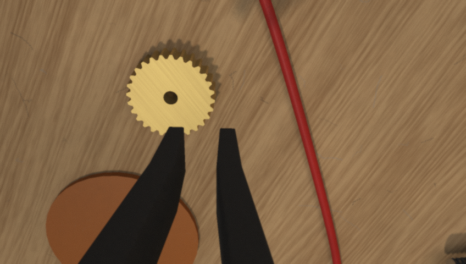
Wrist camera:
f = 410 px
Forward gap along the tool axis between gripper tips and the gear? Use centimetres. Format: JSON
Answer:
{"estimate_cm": 7}
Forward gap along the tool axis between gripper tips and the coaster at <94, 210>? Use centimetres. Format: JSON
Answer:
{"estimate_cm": 8}
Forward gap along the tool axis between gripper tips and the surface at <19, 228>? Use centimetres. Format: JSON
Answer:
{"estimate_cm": 9}
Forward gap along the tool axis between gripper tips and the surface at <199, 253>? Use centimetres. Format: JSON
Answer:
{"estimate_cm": 9}
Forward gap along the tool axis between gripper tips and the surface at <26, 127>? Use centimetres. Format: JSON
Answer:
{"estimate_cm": 9}
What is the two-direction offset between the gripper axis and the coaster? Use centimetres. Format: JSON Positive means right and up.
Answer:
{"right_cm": -7, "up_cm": -9}
